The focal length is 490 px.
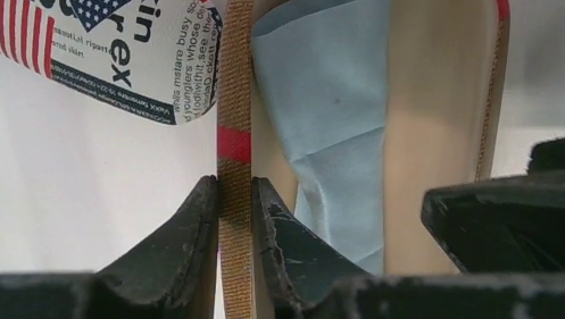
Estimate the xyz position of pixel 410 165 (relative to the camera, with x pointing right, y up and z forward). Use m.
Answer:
(0.045, -0.002, 0.177)

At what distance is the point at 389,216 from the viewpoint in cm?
18.6

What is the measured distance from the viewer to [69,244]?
0.306 meters

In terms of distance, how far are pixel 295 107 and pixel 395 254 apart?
0.229 ft

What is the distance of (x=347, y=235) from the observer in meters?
0.182

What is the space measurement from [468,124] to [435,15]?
38 mm

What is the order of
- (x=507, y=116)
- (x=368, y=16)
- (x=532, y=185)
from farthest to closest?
(x=507, y=116)
(x=368, y=16)
(x=532, y=185)

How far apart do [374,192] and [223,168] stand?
6.5cm

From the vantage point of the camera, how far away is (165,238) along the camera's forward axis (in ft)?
0.313

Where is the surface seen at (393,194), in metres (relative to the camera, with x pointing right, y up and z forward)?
(0.040, -0.013, 0.183)

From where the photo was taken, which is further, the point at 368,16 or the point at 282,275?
the point at 368,16

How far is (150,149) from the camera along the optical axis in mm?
251

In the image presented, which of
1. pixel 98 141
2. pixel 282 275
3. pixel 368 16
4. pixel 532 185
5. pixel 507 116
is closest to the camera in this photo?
pixel 282 275

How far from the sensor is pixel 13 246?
335mm

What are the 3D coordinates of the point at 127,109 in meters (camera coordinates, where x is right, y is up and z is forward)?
(-0.069, 0.022, 0.212)

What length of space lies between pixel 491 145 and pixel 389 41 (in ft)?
0.167

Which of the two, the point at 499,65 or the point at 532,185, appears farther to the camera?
the point at 499,65

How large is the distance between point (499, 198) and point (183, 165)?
16.6cm

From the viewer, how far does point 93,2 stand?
0.187 metres

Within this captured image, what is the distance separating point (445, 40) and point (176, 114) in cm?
10.7

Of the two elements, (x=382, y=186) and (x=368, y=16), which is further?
(x=382, y=186)

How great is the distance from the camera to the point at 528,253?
10.9 cm

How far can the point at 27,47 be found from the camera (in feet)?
0.716
